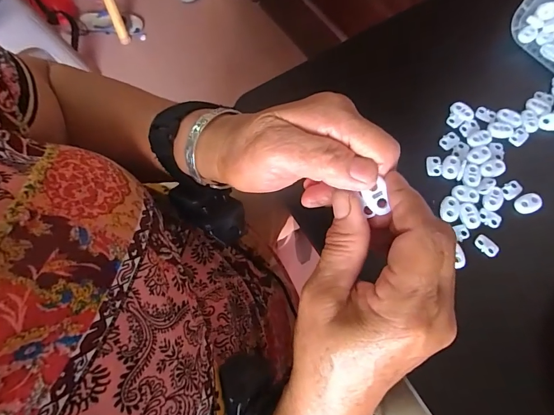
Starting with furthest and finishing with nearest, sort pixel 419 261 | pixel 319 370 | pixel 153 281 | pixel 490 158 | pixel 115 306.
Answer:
pixel 490 158 > pixel 153 281 > pixel 115 306 > pixel 319 370 > pixel 419 261

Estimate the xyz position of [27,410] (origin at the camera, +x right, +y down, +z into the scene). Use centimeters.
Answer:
(-10.0, 8.2, 15.4)

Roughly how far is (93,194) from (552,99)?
39.7cm

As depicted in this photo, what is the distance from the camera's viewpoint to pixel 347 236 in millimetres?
186

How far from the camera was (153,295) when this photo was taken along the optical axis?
214 millimetres

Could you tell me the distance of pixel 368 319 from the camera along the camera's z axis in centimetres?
16.0

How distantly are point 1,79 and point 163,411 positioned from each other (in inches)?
8.36

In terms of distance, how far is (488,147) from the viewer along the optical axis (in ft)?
1.03

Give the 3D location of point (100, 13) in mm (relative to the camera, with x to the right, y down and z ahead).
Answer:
(-687, -763, 1476)

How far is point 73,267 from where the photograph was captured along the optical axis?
191 millimetres

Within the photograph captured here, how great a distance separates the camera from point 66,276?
0.19m

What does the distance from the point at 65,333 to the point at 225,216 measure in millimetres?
123

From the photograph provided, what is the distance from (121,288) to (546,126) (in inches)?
14.70

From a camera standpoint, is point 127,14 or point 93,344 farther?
point 127,14

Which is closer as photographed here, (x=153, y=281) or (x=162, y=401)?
(x=162, y=401)

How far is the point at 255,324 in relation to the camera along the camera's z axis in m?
0.32

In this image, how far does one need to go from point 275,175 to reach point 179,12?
1583mm

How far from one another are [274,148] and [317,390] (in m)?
0.12

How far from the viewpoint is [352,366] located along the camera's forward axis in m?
0.17

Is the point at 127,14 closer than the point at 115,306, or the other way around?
the point at 115,306

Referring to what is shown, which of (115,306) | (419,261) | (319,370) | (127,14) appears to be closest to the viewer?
(419,261)

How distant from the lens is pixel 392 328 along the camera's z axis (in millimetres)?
153

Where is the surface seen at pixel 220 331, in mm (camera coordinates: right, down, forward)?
(-41, 92, 270)
